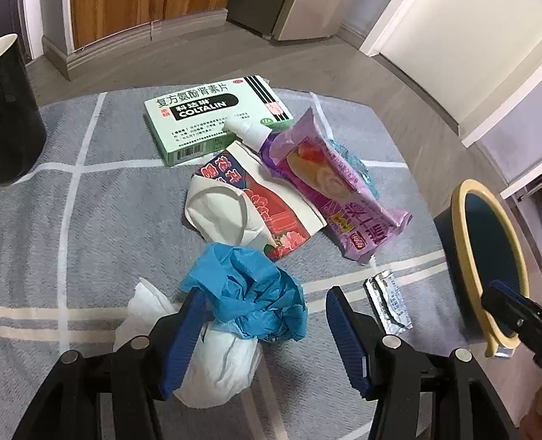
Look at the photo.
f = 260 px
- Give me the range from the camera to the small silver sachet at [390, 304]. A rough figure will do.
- around 7in
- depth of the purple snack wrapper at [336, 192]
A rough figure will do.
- around 7in
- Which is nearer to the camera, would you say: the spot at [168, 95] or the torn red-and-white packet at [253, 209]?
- the torn red-and-white packet at [253, 209]
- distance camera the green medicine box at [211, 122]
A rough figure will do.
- around 8in
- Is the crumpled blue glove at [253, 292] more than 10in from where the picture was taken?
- no
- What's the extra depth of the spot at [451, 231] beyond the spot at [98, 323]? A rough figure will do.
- around 5in
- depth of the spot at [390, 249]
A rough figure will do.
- around 9in
